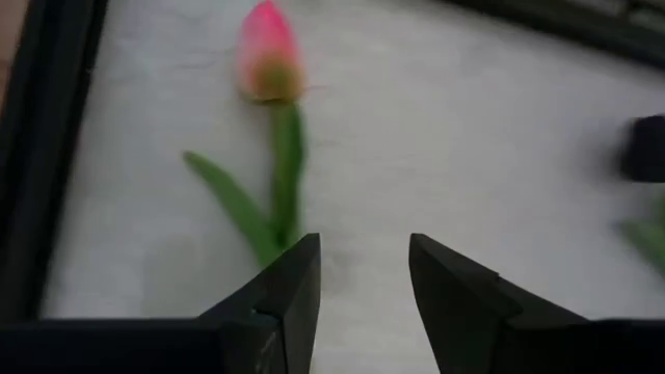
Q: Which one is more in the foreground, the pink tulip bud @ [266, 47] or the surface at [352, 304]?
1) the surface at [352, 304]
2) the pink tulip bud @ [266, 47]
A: 2) the pink tulip bud @ [266, 47]
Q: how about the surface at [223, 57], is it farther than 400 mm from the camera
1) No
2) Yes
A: 1) No
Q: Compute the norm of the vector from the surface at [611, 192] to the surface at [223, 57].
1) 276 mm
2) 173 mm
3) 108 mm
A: 1) 276 mm
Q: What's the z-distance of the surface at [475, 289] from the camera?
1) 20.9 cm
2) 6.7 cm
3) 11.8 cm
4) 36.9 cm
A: 2) 6.7 cm
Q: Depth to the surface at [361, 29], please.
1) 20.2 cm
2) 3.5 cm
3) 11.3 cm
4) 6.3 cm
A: 1) 20.2 cm
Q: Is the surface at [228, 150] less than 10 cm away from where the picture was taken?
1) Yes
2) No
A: 2) No
